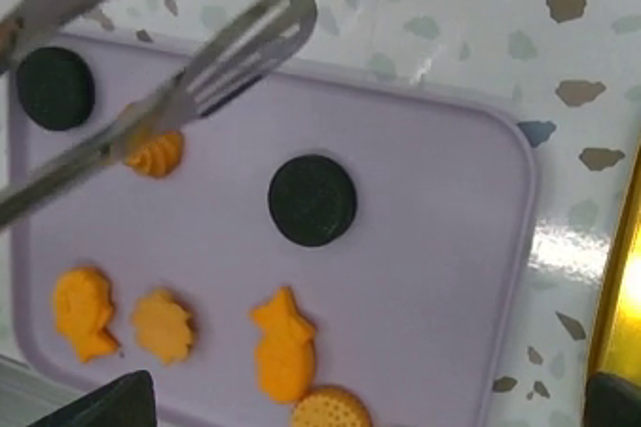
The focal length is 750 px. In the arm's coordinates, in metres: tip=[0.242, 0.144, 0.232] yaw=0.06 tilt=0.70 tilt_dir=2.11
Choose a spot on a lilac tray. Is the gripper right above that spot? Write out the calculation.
Lilac tray: at (408, 295)
Spot straight below the gripper: (543, 218)
Gap right in the picture ≈ -0.066 m
Gap up in the picture ≈ -0.043 m
Picture right, in the arm's axes = (cos(yaw), sin(yaw)) = (cos(0.06), sin(0.06)) = (0.998, 0.060)
Picture up, in the arm's axes = (-sin(yaw), cos(yaw)) = (-0.060, 0.998)
Move = gap right × picture right + gap up × picture up = -0.066 × (0.998, 0.060) + (-0.043) × (-0.060, 0.998) = (-0.063, -0.047) m
New position = tip + move = (0.242, 0.144) + (-0.063, -0.047) = (0.179, 0.097) m
Length of the move = √((-0.063)² + (-0.047)²) = 0.079 m
Lined up (within 0.02 m)? 0.079 ≥ 0.02, so no
